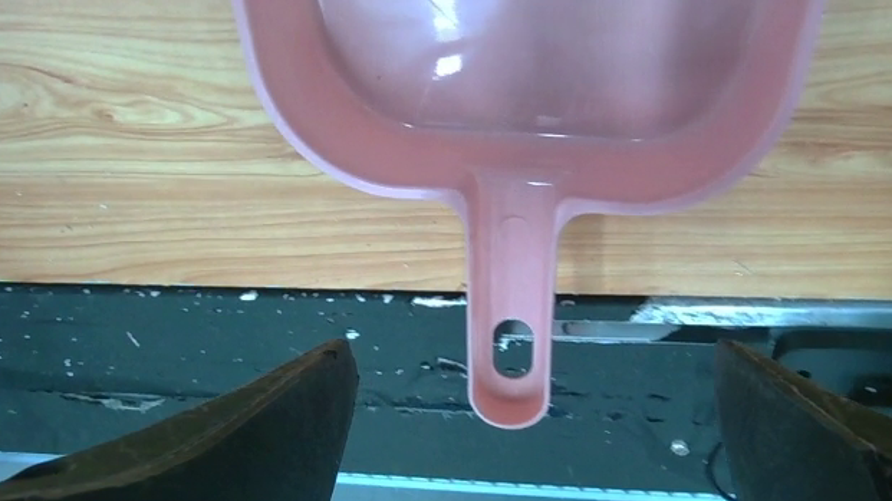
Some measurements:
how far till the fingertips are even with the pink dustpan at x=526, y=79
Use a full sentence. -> The forward offset of the pink dustpan at x=526, y=79 from the gripper's fingertips along the approach axis is 7.8 centimeters.
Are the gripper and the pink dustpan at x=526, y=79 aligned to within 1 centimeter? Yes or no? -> no
